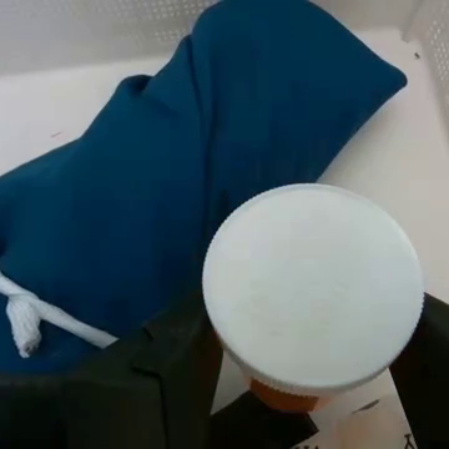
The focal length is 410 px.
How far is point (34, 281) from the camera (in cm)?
12.6
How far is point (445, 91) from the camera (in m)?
0.211
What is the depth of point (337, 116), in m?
0.177
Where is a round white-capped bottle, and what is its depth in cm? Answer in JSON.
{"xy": [312, 286], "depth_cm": 8.2}
